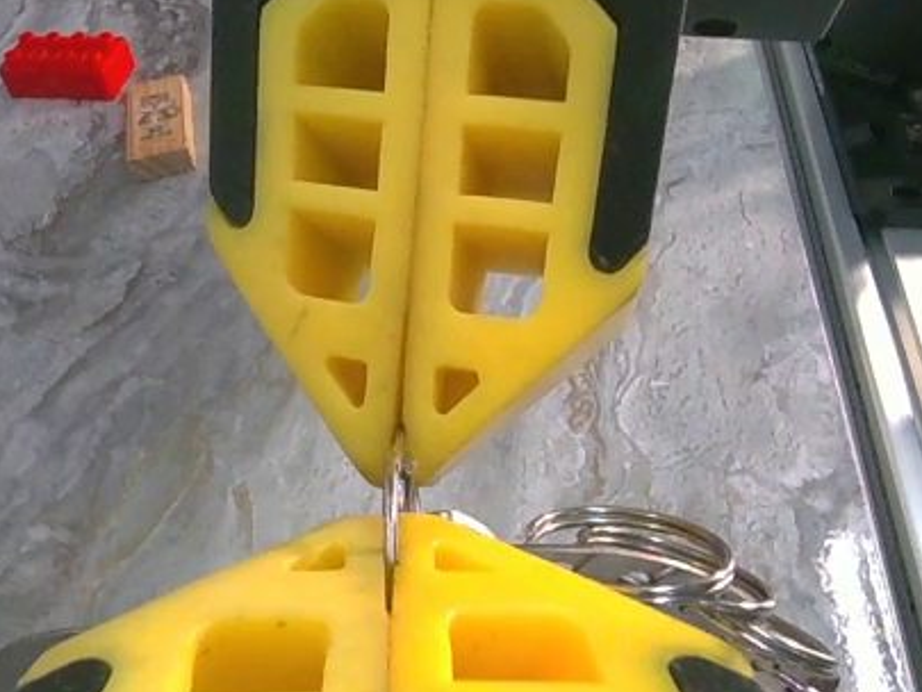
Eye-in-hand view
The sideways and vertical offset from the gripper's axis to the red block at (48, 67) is 17.5 cm left and 5.1 cm down.
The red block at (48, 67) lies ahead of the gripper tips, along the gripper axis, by 39.0 cm.
